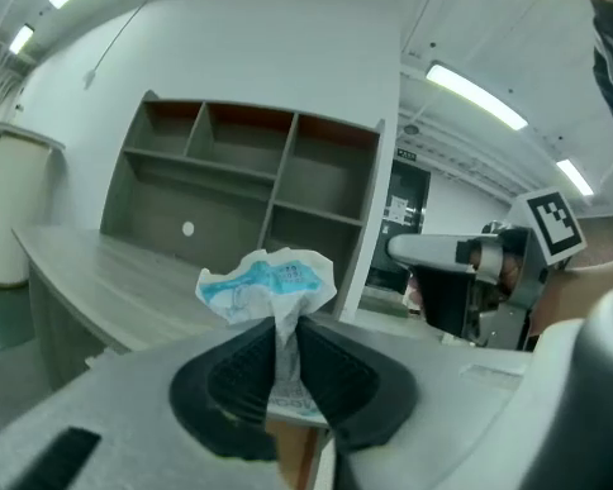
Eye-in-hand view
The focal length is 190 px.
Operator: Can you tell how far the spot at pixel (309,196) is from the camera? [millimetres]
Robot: 614 millimeters
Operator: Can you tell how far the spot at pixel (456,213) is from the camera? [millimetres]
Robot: 3343 millimeters
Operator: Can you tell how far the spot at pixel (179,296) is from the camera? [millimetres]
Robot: 371 millimeters
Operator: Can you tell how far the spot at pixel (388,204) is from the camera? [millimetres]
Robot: 3339 millimeters
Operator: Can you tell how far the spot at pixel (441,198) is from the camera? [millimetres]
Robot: 3315 millimeters
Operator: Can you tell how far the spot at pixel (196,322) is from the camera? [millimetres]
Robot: 315 millimeters
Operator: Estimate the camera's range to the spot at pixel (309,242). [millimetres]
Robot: 624 millimeters
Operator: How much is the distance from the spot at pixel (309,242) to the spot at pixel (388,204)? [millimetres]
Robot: 3171 millimeters
